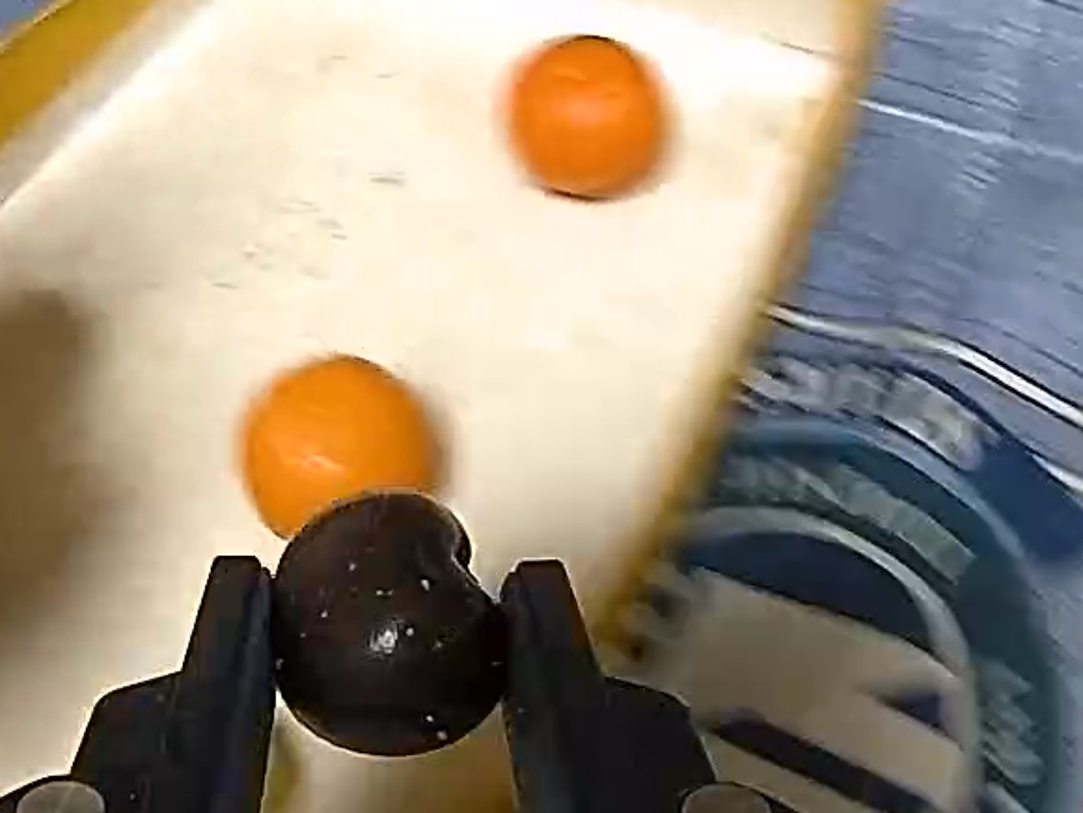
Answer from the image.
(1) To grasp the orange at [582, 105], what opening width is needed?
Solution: 3.3 cm
